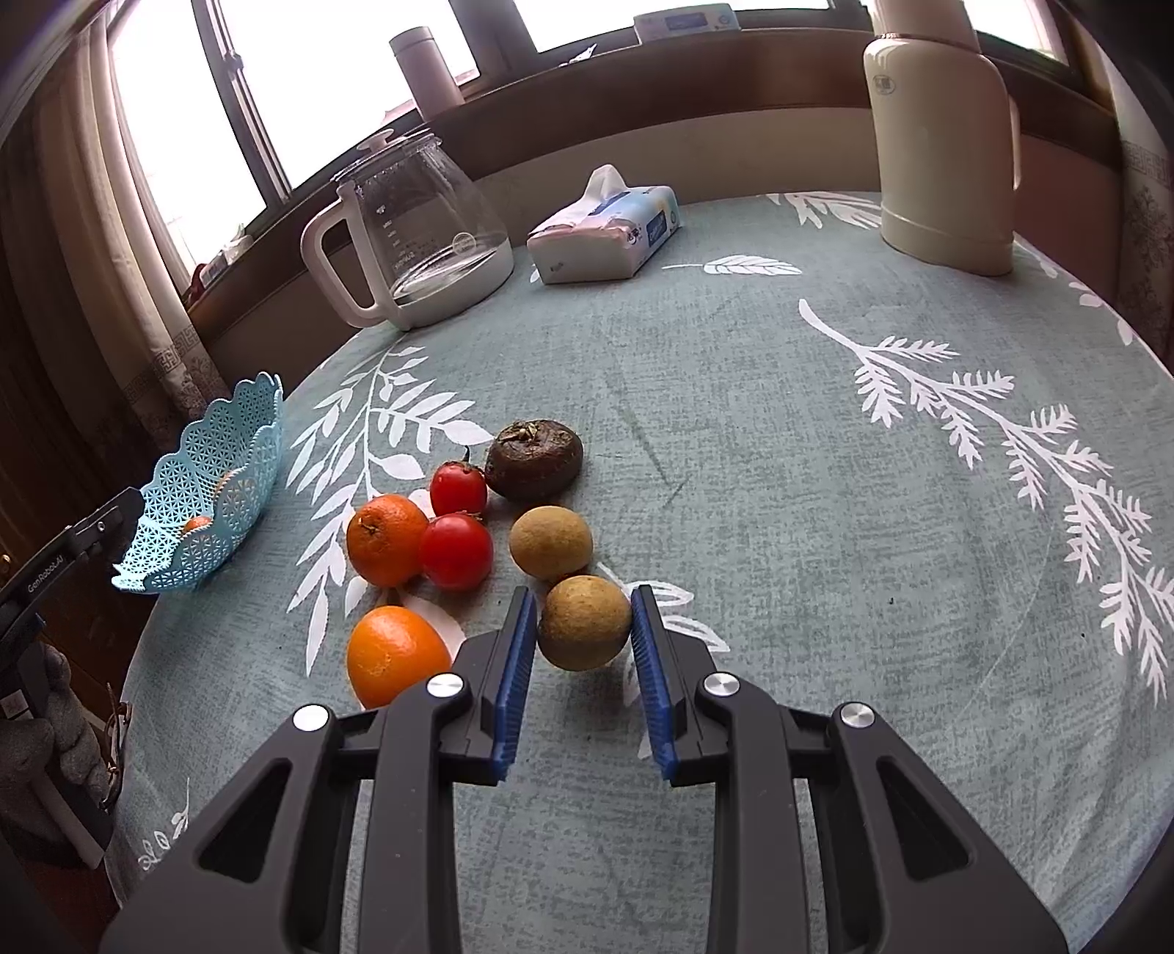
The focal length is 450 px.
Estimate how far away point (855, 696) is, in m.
0.099
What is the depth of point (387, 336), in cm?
43.5
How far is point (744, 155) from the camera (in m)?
0.424
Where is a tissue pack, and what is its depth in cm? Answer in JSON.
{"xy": [596, 240], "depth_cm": 31.6}
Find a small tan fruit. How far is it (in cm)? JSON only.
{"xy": [585, 624], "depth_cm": 11.3}
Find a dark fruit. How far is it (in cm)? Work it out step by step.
Position in the image: (536, 459)
Endpoints: (486, 461), (582, 461)
Apparent span = 582 - 486 = 96 px
Physical span ≈ 4.1 cm
Distance = focal length × physical span / apparent span = 450 × 4.1 / 96 = 19.2 cm
